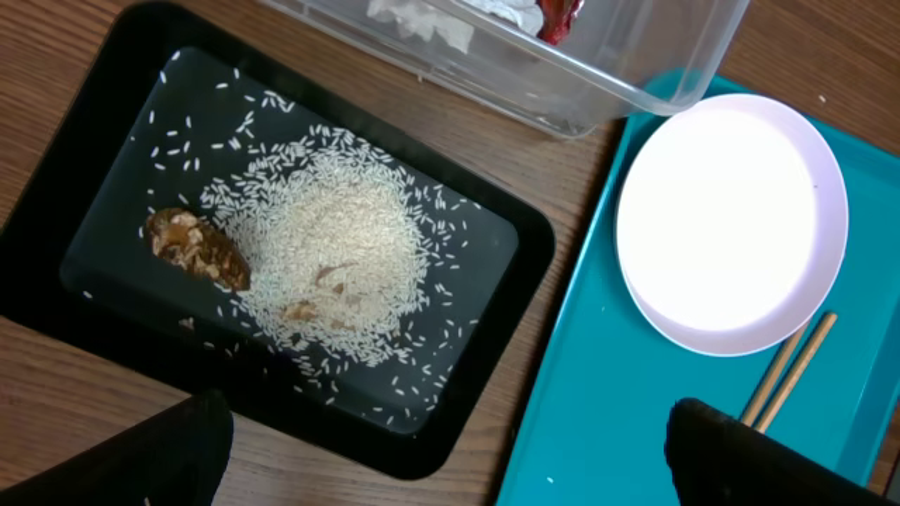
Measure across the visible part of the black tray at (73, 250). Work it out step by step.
Physical span ~ 27.1 cm
Opposite edges: (53, 141), (490, 371)
Span in pixels = sqrt((490 - 53)**2 + (371 - 141)**2) = 494 px
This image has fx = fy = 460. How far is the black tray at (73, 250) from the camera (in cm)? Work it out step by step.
Depth = focal length * physical span / span in pixels = 460 * 27.1 / 494 = 25.2 cm
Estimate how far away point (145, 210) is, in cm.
27.3
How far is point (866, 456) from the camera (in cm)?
37.3
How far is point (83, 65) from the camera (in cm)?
26.2
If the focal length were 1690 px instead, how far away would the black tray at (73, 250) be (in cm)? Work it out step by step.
Depth = focal length * physical span / span in pixels = 1690 * 27.1 / 494 = 92.7 cm
